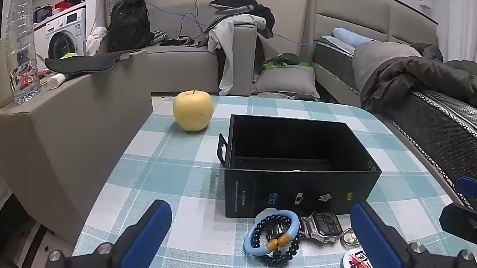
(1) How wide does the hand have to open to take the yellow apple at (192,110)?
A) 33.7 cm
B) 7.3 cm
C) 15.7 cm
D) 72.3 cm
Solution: B
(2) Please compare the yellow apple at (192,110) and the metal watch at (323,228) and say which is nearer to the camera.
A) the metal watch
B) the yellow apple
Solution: A
